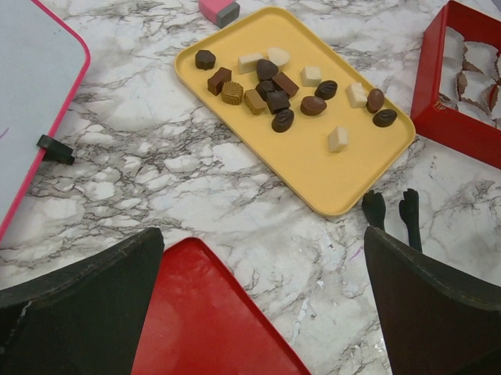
Prompt: If the robot shifts sideways to the camera's right, does it go toward or away from the yellow plastic tray @ x=329, y=177?
Response: toward

Prompt: Which way does the yellow plastic tray @ x=329, y=177 travel if it's shoved inward, toward the photo's middle, left or right?
Response: left

